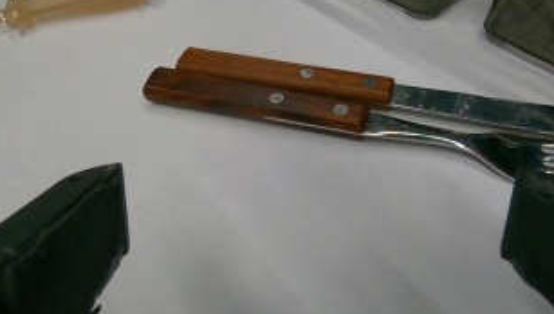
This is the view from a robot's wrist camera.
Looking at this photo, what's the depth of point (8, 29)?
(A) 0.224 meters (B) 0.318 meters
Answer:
(A)
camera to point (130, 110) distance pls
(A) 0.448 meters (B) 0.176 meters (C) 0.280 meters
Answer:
(B)
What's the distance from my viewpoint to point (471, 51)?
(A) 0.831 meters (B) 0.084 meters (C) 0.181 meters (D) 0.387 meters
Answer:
(C)
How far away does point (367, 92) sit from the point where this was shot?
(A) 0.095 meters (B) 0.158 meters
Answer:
(B)
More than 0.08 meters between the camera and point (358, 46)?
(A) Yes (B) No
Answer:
(A)
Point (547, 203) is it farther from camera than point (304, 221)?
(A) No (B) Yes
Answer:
(A)
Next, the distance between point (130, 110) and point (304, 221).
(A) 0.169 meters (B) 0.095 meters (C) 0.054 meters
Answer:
(B)
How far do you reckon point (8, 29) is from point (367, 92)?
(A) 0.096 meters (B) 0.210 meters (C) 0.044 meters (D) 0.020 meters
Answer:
(B)
